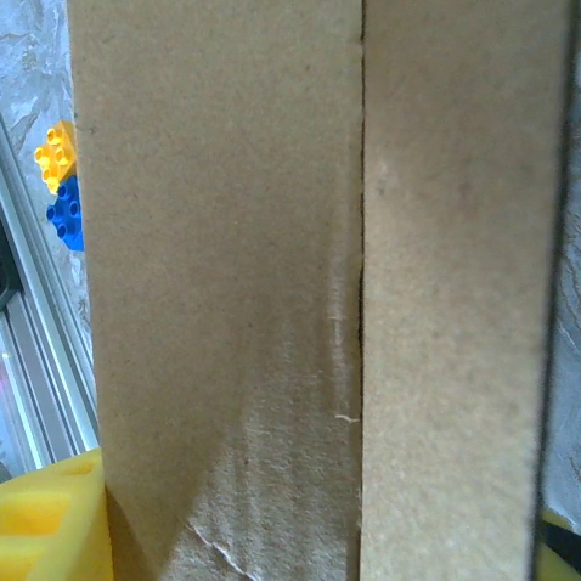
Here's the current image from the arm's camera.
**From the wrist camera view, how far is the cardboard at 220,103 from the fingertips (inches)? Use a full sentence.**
The cardboard at 220,103 is located 2.7 inches from the end effector's fingertips.

